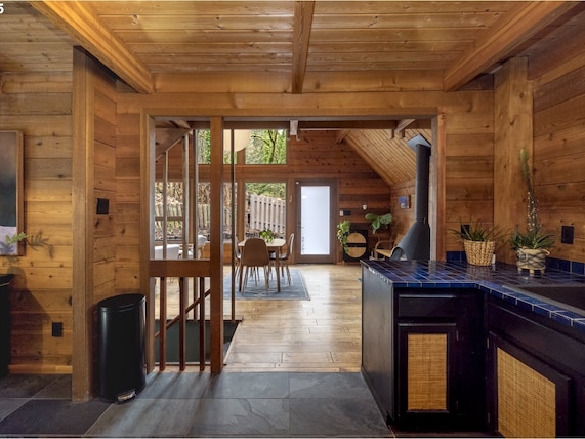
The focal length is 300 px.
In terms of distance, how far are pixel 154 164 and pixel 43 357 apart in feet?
5.70

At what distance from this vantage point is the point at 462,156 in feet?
7.57

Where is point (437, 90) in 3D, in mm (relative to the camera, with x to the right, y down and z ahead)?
(1101, -976, 2301)

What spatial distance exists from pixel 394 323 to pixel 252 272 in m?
4.19

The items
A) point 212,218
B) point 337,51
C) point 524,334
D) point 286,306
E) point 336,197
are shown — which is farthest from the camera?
point 336,197

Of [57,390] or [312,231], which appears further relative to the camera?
[312,231]

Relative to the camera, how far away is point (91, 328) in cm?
202

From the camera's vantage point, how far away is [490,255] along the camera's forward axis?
2.07 m

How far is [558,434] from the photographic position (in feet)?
3.87

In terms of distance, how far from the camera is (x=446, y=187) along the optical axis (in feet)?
7.56

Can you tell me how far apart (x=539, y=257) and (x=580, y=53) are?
47.1 inches

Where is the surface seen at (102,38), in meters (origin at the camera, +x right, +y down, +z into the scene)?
(-1.07, -1.02, 1.67)

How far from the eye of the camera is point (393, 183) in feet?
23.2

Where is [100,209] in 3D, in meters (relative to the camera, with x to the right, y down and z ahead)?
(-1.37, -0.07, 2.11)

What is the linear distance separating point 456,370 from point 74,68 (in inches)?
118

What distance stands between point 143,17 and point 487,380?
106 inches

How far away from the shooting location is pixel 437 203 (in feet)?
7.69

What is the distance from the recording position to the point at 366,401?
6.53 ft

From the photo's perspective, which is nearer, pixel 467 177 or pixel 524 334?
pixel 524 334

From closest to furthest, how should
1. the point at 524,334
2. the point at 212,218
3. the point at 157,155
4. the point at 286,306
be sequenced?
the point at 524,334 → the point at 212,218 → the point at 157,155 → the point at 286,306

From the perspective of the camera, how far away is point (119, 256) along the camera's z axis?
7.54 ft

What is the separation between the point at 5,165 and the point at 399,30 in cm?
293
